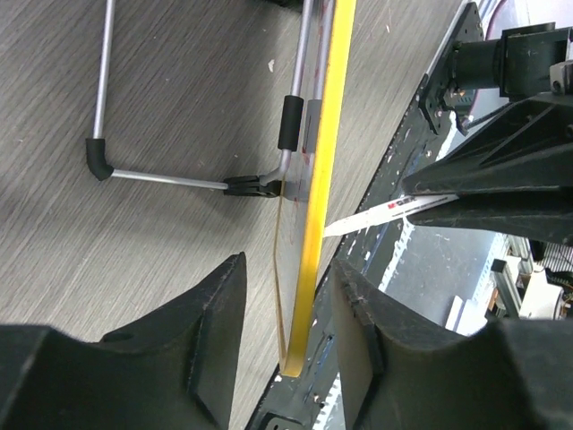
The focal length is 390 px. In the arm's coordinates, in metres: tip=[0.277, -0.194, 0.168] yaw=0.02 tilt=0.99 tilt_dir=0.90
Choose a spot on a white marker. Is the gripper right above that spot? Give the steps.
White marker: at (408, 205)
Where the gripper would land: (128, 215)
Offset right in the image ≈ 0.087 m
Offset up in the image ≈ 0.014 m
Image right, in the arm's axes = (cos(yaw), sin(yaw)) = (cos(0.02), sin(0.02)) = (1.000, 0.020)
Image up, in the arm's axes = (-sin(yaw), cos(yaw)) = (-0.020, 1.000)
Move = offset right × image right + offset up × image up = 0.087 × (1.000, 0.020) + 0.014 × (-0.020, 1.000) = (0.087, 0.016) m
Target = tip + move = (0.277, -0.194) + (0.087, 0.016) = (0.364, -0.178) m
Distance to move = √(0.087² + 0.016²) = 0.088 m
Lined up (within 0.02 m)? 0.088 ≥ 0.02, so no
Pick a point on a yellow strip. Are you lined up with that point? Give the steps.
Yellow strip: at (292, 365)
Where the gripper would land: (128, 215)
Offset right in the image ≈ -0.018 m (measured parallel to the ground, though from here the point appears right of the landing spot)
Offset up in the image ≈ -0.025 m
Image right, in the arm's axes = (cos(yaw), sin(yaw)) = (cos(0.02), sin(0.02)) = (1.000, 0.020)
Image up, in the arm's axes = (-sin(yaw), cos(yaw)) = (-0.020, 1.000)
Move = offset right × image right + offset up × image up = -0.018 × (1.000, 0.020) + (-0.025) × (-0.020, 1.000) = (-0.017, -0.025) m
Target = tip + move = (0.277, -0.194) + (-0.017, -0.025) = (0.260, -0.219) m
Distance to move = √((-0.017)² + (-0.025)²) = 0.030 m
Lined up (within 0.02 m)? 0.030 ≥ 0.02, so no
